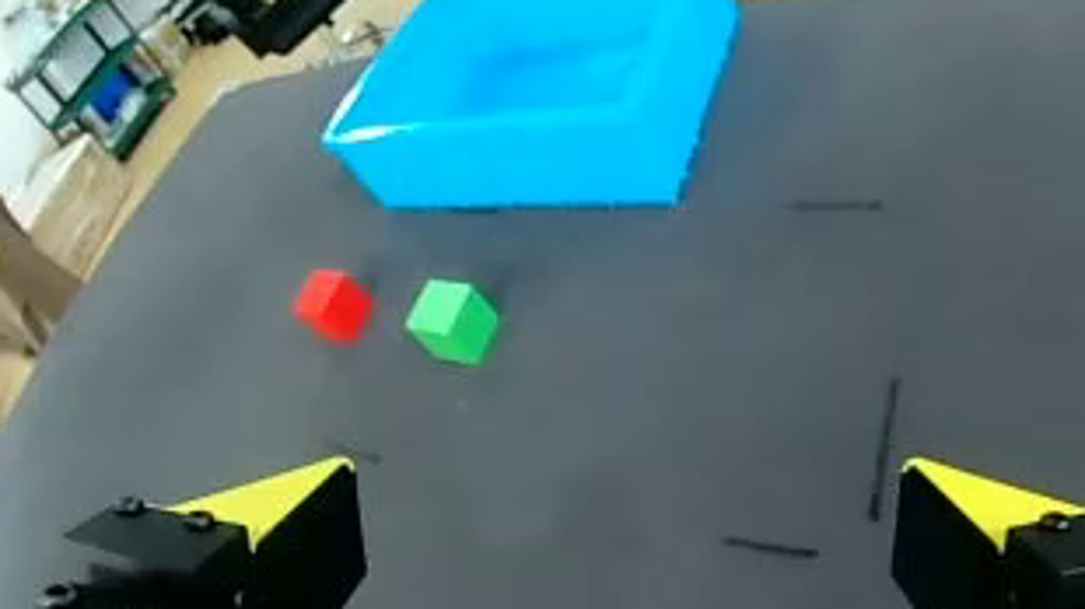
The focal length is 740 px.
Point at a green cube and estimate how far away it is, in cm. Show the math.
Location: (456, 320)
Edge pixels: (414, 302), (493, 341)
Apparent size = √((493 − 414)² + (341 − 302)²) = 88 px
Actual size ≈ 4.5 cm
Depth = focal length × actual size / apparent size = 740 × 4.5 / 88 = 37.8 cm
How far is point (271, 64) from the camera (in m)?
2.821
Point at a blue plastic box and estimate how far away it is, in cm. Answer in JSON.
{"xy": [547, 82], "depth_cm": 50.8}
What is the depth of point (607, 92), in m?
0.472
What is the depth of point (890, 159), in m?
0.351
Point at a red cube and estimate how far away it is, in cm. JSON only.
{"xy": [330, 302], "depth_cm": 40.2}
